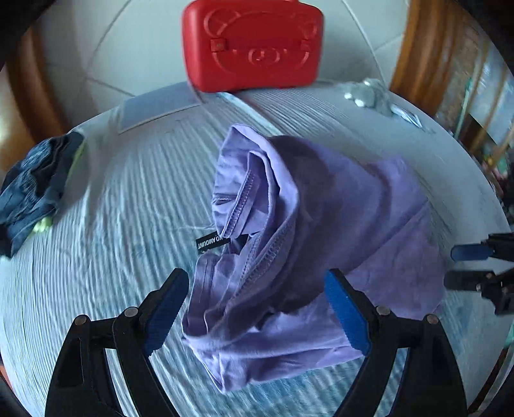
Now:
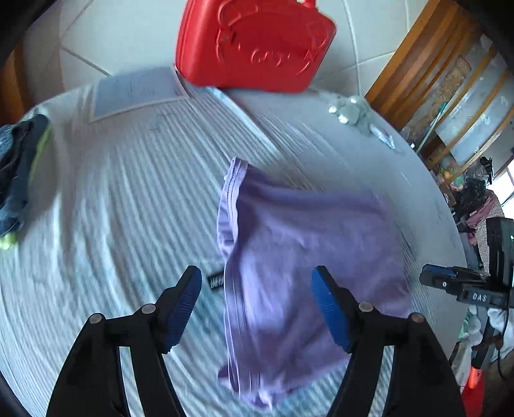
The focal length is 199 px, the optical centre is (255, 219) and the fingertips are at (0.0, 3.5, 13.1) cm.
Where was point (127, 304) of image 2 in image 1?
[125, 265]
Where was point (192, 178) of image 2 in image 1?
[197, 164]
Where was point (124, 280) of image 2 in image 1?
[127, 245]
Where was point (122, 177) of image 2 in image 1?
[139, 169]
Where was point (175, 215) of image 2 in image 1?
[177, 193]
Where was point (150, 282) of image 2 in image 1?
[147, 246]
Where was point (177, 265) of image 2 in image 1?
[172, 231]
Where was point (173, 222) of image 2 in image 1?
[175, 198]
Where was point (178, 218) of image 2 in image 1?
[179, 195]
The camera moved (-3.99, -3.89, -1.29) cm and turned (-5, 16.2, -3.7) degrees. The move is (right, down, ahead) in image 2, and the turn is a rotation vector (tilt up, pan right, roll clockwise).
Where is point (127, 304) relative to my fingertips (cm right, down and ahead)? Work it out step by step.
Match in image 1: (125, 265)
Lens distortion: too large to triangulate
Estimated depth: about 16.8 cm
Right of the camera: about -13.9 cm
Down from the camera: about 9.2 cm
From the fingertips = (right, down, depth) - fingertips = (-13.9, 9.2, 16.8) - (0.0, 3.5, 13.1) = (-13.9, 5.7, 3.7) cm
If I closed now, would that point be between the fingertips? no
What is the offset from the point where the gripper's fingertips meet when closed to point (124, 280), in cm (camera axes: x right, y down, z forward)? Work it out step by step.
Match in image 1: (127, 245)
Lens distortion: too large to triangulate
Estimated depth: about 17.9 cm
Right of the camera: about -14.6 cm
Down from the camera: about 6.8 cm
From the fingertips = (right, down, depth) - fingertips = (-14.6, 6.8, 17.9) - (0.0, 3.5, 13.1) = (-14.6, 3.3, 4.8) cm
If I closed now, would that point be between the fingertips? no
